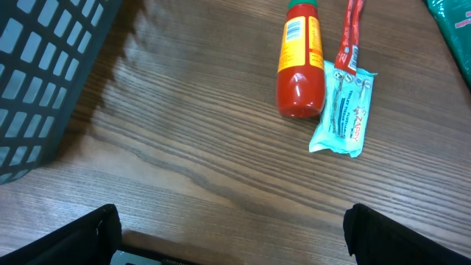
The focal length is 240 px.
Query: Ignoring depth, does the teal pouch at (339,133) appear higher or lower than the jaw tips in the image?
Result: The teal pouch at (339,133) is higher in the image.
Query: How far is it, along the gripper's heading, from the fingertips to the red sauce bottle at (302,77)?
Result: Close to 0.212 m.
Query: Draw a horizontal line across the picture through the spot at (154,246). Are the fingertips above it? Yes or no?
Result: Yes.
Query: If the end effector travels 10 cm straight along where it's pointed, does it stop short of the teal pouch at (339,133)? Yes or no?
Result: Yes.
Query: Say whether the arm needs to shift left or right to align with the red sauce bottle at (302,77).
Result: Easy: right.
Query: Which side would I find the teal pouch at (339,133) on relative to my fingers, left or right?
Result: Easy: right.
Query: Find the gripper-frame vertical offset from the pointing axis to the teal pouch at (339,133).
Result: The gripper should go 0.064 m down.
